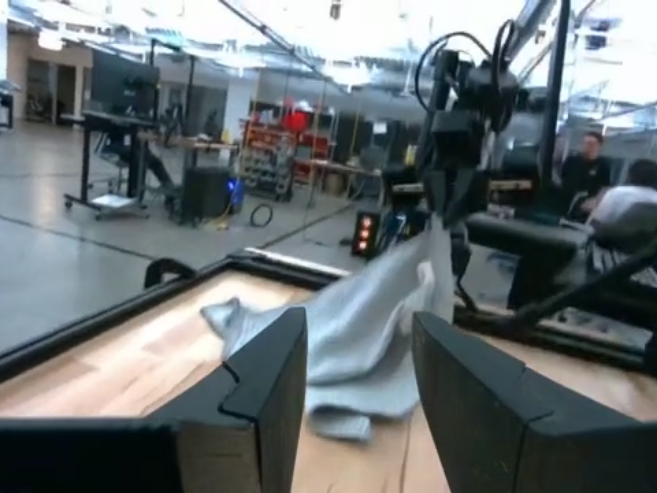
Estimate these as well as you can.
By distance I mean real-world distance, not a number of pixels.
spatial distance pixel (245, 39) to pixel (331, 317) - 4.7 meters
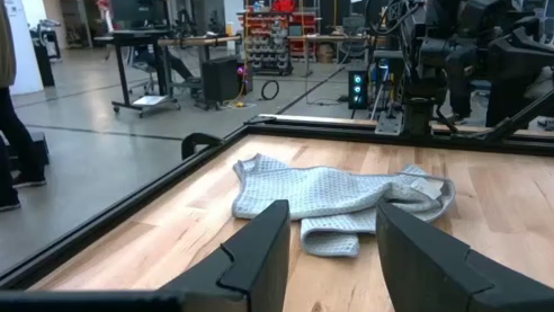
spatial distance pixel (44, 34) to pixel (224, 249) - 5.6 meters
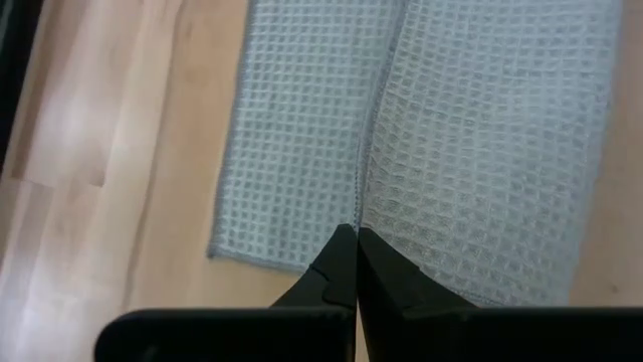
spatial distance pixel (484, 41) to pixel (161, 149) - 0.2 meters
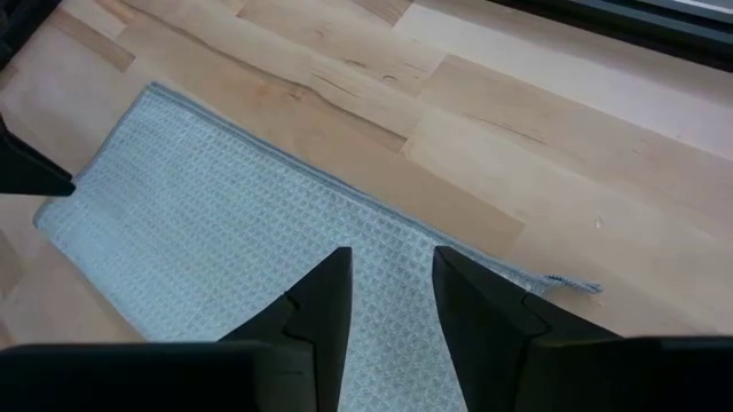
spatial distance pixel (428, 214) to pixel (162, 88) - 0.3 meters
